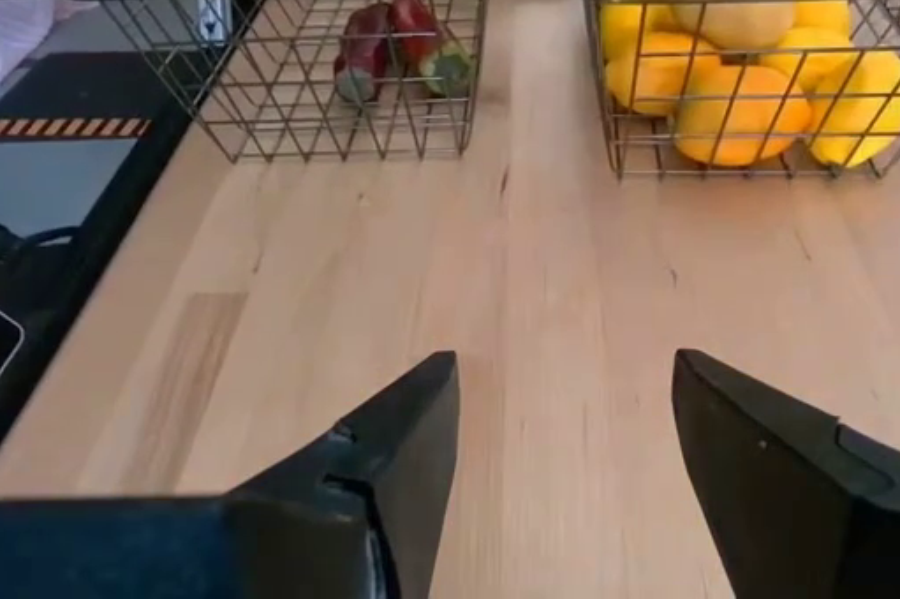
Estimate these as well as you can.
the yellow lemon seen at (802, 41) lateral side vs the fingertips - right
the yellow lemon seen at (802, 41) depth along approach from fingertips - 0.24 metres
distance from camera to the red chili pepper seen at (372, 16) - 0.41 metres
lateral and vertical gripper move to the red chili pepper seen at (372, 16) - 0.11 metres to the left / 0.09 metres up
